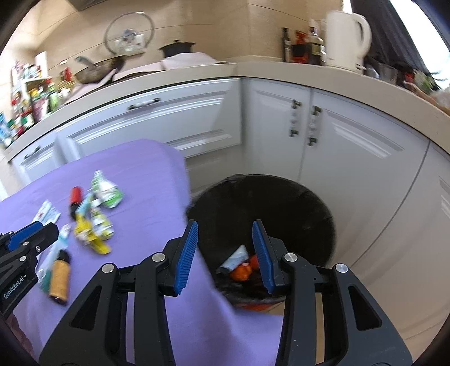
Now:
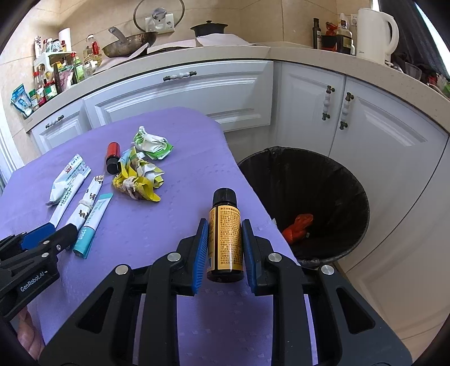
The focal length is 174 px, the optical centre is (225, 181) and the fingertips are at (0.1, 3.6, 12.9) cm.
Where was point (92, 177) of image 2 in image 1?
[60, 223]
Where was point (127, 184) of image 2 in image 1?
[82, 237]
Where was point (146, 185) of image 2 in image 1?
[96, 239]
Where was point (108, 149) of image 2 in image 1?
[71, 195]
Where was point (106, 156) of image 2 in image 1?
[70, 202]
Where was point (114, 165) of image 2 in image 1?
[75, 213]
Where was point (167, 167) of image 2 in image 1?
[119, 215]
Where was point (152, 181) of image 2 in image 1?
[100, 235]
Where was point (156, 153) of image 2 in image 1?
[108, 201]
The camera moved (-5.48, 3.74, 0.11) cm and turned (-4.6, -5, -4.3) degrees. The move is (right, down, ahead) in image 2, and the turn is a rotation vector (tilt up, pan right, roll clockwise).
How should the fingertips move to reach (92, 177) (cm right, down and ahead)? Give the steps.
In image 1: (60, 223)
Lens distortion: too large to triangulate
Depth by eye ≈ 21.2 cm
Right of the camera ≈ -20.6 cm
Down from the camera ≈ -0.7 cm
From the fingertips = (right, down, depth) - fingertips = (-20.6, -0.7, 21.2) - (0.1, 3.6, 12.9) = (-20.7, -4.3, 8.3) cm
Between the fingers? no
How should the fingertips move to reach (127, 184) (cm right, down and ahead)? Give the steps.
In image 1: (82, 237)
Lens distortion: too large to triangulate
Depth by eye ≈ 16.0 cm
Right of the camera ≈ -10.2 cm
Down from the camera ≈ 0.2 cm
From the fingertips = (right, down, depth) - fingertips = (-10.2, 0.2, 16.0) - (0.1, 3.6, 12.9) = (-10.3, -3.4, 3.1) cm
Between the fingers? no
